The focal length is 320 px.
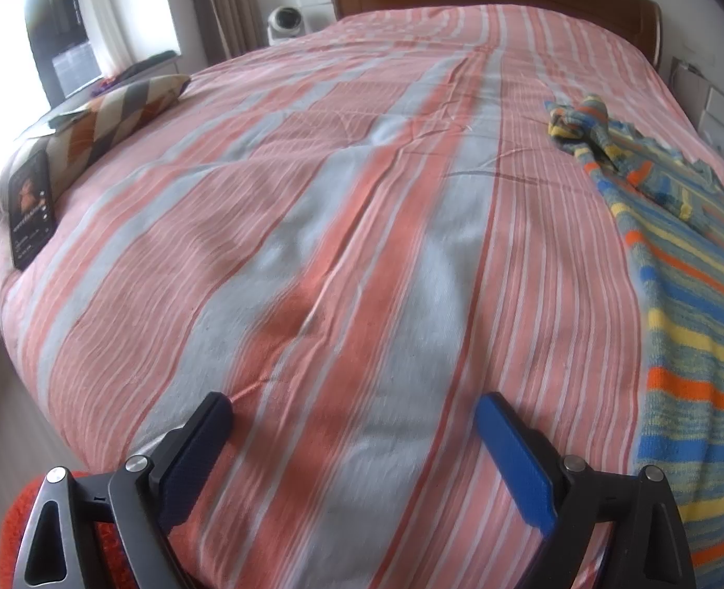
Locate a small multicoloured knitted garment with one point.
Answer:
(693,296)

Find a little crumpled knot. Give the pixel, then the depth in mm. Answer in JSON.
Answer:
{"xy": [578, 118], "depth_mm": 196}

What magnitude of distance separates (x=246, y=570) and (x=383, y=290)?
4.56 inches

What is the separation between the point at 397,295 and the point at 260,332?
5.5cm

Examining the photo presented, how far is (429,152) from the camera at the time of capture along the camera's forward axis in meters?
0.196

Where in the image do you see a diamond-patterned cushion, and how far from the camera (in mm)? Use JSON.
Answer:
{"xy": [110, 114], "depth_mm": 294}

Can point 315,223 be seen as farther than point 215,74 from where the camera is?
No

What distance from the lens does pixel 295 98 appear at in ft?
0.987

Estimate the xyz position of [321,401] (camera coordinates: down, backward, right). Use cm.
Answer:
(3.6, -10.2, -1.4)

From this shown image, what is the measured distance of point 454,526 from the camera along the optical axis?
7.5 centimetres

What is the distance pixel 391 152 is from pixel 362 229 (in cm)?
8.0

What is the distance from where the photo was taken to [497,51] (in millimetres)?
602

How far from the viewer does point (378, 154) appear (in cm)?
19.7

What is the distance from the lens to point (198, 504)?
81mm

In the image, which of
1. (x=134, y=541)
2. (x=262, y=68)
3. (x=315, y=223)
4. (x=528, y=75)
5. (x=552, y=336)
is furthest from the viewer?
(x=262, y=68)

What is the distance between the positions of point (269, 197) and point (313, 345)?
10.2cm

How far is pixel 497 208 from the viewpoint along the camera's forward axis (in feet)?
0.509

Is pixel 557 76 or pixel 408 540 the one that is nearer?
pixel 408 540

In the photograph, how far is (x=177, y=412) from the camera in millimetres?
99

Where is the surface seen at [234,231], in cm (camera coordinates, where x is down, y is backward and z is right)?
(-3.3, -15.7, -6.7)
